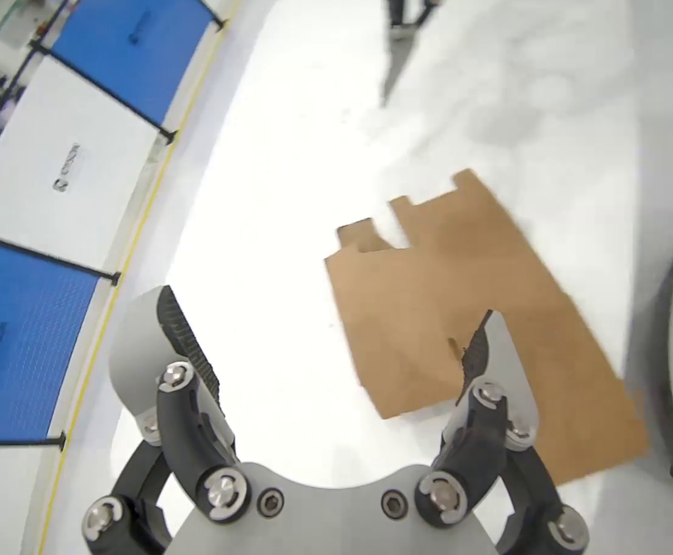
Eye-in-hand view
Tell me the distance between the camera and the point at x=507, y=212. Answer in a sentence.
From where the picture was taken, the point at x=507, y=212 is about 23.0 cm away.
How far does the point at x=71, y=470 lie from the point of view of this shot? Answer in a sentence.
The point at x=71, y=470 appears at a camera distance of 187.1 cm.
What's the depth to the point at x=211, y=328? Answer in a sentence.
The camera sees the point at x=211, y=328 at a depth of 38.7 cm.
